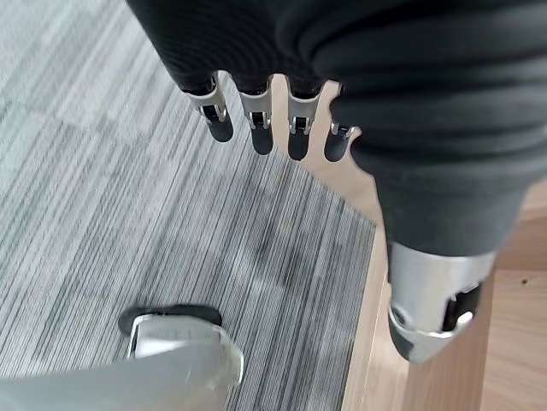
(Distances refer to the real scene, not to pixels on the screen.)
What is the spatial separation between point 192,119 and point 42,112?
0.271 meters

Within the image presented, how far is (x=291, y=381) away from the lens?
23.05 inches

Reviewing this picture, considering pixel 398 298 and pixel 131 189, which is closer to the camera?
pixel 398 298

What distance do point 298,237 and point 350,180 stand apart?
176 mm

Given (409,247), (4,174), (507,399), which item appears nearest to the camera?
(409,247)

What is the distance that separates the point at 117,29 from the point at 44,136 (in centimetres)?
27.1

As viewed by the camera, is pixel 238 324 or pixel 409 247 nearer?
pixel 409 247

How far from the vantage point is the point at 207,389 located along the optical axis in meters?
0.209

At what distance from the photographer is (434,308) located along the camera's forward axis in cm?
7.3

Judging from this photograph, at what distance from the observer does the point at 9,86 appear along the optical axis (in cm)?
48.7

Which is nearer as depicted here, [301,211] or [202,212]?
[202,212]

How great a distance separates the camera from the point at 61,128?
50.7 cm

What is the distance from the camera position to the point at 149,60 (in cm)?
57.2

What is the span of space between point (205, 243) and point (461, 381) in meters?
0.680

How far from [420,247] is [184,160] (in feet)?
1.883

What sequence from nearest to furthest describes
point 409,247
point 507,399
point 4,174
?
point 409,247
point 4,174
point 507,399

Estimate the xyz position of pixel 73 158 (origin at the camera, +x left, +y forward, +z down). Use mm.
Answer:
(392, 507, -117)

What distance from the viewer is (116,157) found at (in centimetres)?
53.0

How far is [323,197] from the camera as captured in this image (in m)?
0.662

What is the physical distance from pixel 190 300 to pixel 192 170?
0.890 ft

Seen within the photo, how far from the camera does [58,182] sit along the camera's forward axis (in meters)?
0.495

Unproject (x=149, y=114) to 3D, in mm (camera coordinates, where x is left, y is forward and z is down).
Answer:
(272, 558, -222)

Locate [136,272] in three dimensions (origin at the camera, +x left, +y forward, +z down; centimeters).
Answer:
(27.7, 51.7, 10.1)
